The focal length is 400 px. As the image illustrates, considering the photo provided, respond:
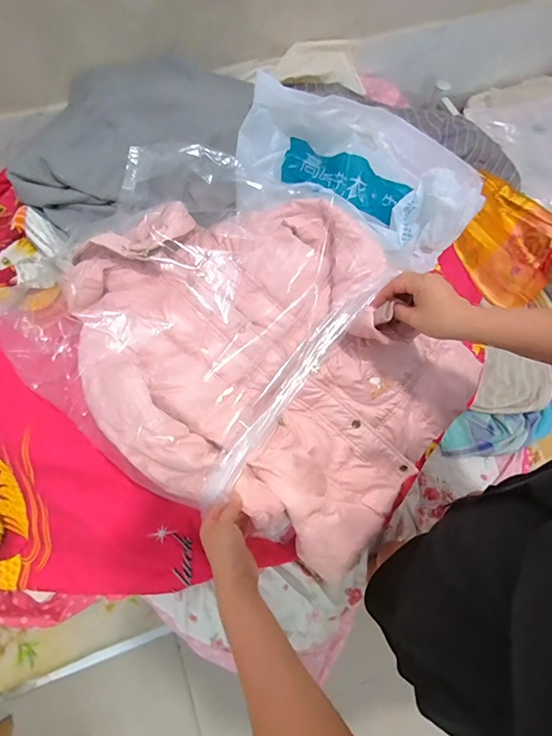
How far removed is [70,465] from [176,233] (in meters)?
0.412

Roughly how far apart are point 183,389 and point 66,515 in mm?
288

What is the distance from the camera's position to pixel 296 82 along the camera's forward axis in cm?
114.7

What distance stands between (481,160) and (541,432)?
0.909 m

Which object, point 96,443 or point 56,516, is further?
point 56,516

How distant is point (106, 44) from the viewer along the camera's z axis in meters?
0.976

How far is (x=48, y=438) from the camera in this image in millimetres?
617

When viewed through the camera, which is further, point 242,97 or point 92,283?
point 242,97

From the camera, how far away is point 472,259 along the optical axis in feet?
3.723

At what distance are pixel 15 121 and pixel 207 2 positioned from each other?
23.96 inches

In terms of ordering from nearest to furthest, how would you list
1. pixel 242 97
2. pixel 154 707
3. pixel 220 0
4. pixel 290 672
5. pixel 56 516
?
pixel 290 672, pixel 56 516, pixel 242 97, pixel 220 0, pixel 154 707

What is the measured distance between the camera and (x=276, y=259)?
655mm

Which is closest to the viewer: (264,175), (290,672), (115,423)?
(290,672)

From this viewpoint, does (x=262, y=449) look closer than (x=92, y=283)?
Yes

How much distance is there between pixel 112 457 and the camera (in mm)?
599

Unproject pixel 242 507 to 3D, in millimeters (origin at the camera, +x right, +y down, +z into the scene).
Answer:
(-45, 185, 525)

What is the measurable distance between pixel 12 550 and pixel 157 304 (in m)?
0.502

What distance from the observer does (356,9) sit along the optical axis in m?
1.368

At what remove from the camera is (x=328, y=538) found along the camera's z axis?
22.38 inches

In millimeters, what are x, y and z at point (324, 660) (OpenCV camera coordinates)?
(94, 563, 764)

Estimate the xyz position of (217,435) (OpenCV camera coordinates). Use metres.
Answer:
(-0.086, 0.100, 0.590)

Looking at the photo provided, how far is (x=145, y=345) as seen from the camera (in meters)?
0.646

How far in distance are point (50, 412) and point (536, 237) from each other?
4.388ft
